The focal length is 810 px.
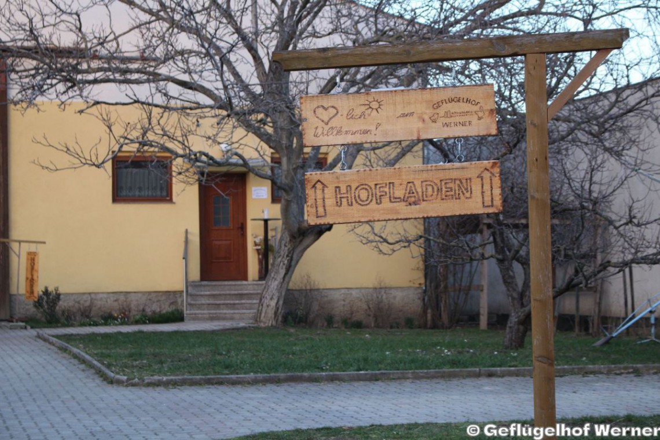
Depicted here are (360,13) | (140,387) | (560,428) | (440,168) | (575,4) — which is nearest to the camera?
(440,168)

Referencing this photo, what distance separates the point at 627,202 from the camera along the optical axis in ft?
52.6

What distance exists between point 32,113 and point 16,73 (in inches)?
167

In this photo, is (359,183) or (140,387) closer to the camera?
(359,183)

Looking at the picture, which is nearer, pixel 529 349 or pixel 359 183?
pixel 359 183

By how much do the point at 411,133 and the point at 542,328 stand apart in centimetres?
167

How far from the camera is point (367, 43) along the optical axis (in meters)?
13.7

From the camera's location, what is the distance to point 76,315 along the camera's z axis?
17.7m

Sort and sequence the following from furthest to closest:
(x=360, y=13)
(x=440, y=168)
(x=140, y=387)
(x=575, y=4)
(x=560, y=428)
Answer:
(x=360, y=13), (x=575, y=4), (x=140, y=387), (x=560, y=428), (x=440, y=168)

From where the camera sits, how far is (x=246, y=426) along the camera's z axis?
7.61m

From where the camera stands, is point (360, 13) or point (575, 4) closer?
point (575, 4)

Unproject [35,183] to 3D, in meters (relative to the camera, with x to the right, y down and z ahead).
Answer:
(-6.33, -0.79, 17.45)

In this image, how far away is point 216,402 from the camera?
895 centimetres

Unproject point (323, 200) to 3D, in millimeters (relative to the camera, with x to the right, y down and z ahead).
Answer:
(-44, -144, 5867)

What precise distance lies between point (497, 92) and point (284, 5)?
4368 mm

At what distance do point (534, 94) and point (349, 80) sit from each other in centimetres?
838

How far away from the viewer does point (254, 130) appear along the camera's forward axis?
1397 centimetres

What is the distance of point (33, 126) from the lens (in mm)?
17391

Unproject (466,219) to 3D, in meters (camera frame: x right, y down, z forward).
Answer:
(3.04, -0.01, 18.03)

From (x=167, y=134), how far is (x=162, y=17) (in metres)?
2.43

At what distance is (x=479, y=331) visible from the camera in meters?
17.6

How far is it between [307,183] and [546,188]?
171 centimetres

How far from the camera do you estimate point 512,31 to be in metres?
13.4
